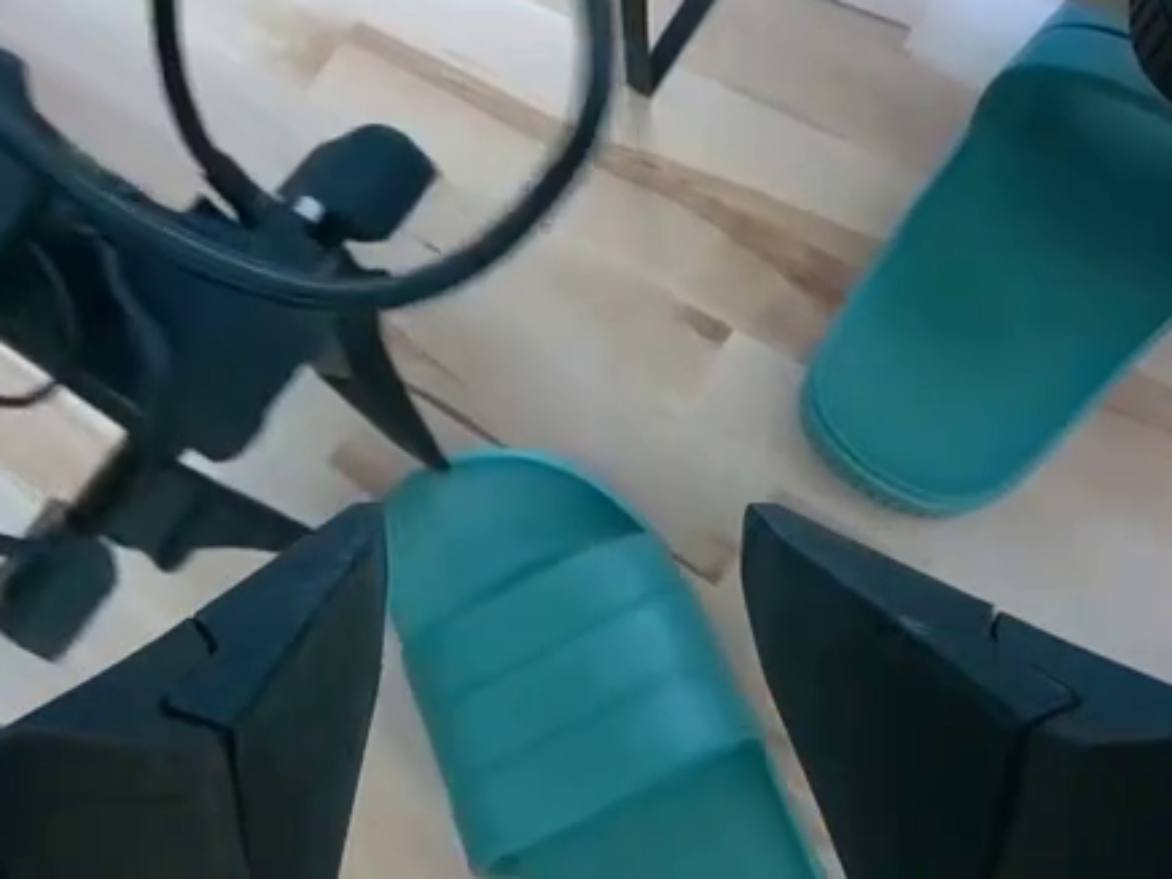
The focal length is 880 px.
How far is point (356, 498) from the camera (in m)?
0.357
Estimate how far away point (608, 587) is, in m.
0.307
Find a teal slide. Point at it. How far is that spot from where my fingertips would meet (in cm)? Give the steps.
Where the fingertips would meet: at (588, 543), depth: about 10.9 cm
Teal slide: at (590, 719), depth: about 29.3 cm
Ahead = object depth - fingertip depth = 29.3 - 10.9 = 18.4 cm
Right of the fingertips: about 1.8 cm
Down from the fingertips: about 9.0 cm
Distance = sqrt(ahead^2 + right^2 + down^2) = sqrt(18.4^2 + 1.8^2 + 9.0^2) = 20.6 cm
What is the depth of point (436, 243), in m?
0.374
